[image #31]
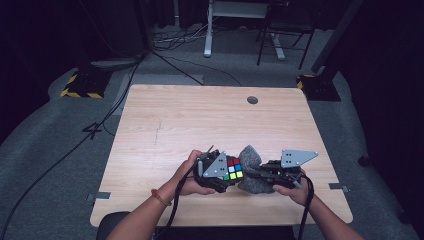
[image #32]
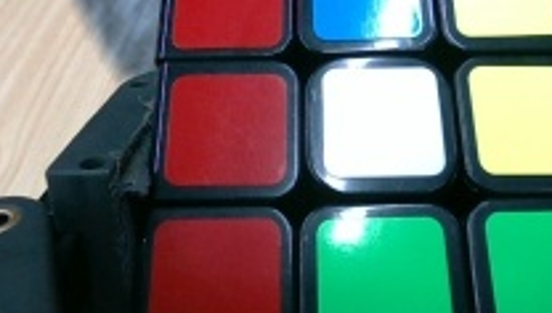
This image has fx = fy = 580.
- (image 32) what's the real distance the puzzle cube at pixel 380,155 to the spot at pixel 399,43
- 0.7 inches
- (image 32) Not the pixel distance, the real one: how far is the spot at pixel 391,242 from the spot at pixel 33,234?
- 1.7 inches
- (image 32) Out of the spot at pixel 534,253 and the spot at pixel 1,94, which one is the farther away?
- the spot at pixel 1,94
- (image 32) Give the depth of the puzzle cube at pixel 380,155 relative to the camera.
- 3.1 inches
